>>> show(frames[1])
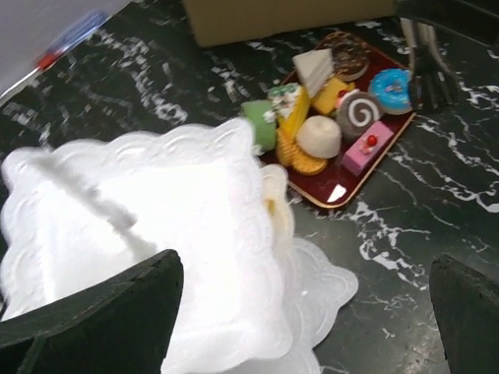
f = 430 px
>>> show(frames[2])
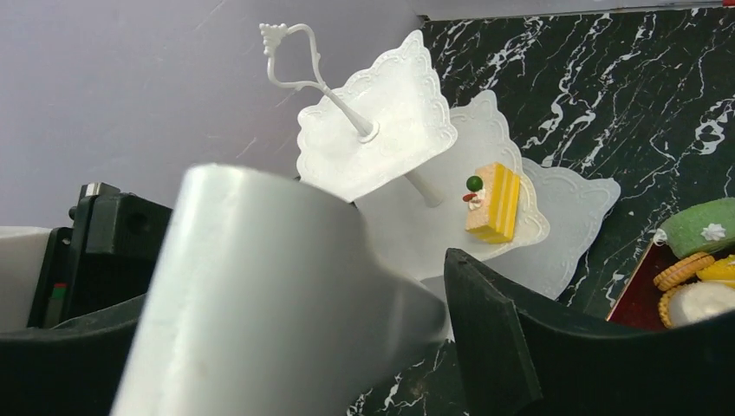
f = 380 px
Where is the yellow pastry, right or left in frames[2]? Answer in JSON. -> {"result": "right"}
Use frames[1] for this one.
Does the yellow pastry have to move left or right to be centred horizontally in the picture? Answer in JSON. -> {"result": "left"}
